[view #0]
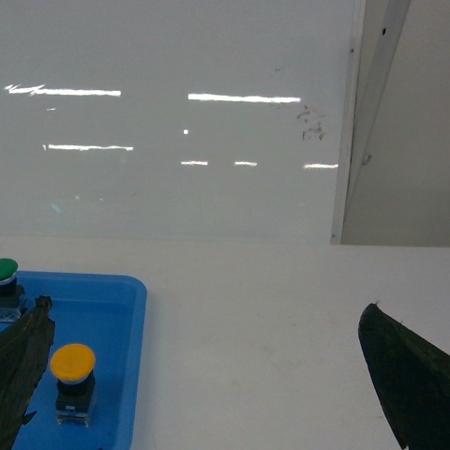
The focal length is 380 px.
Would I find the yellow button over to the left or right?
Left
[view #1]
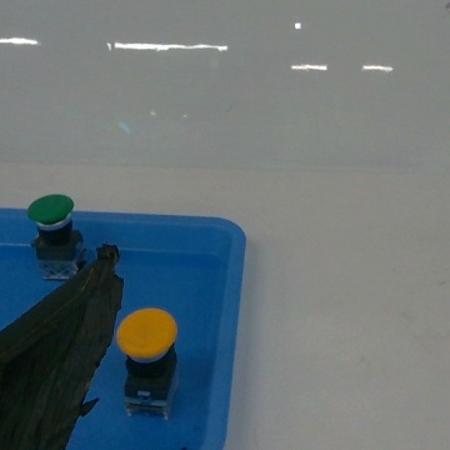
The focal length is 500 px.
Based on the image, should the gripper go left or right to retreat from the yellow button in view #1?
Right
